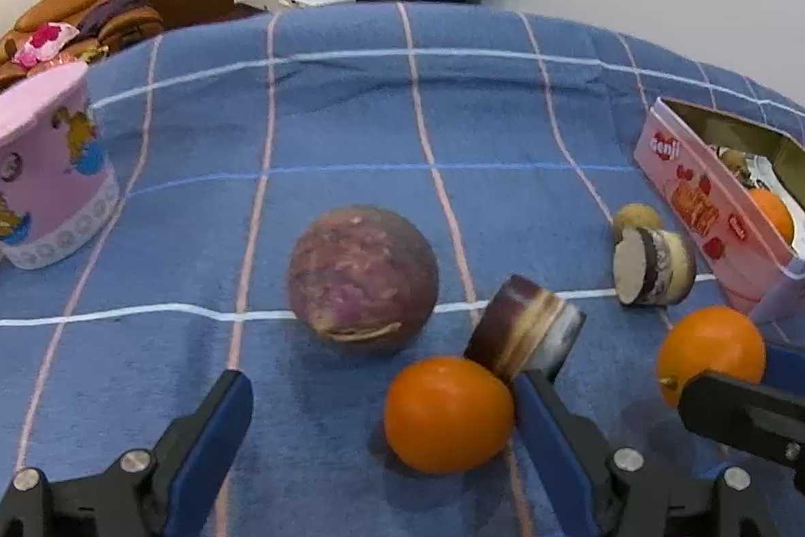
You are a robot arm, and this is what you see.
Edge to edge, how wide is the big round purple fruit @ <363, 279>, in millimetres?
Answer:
47 mm
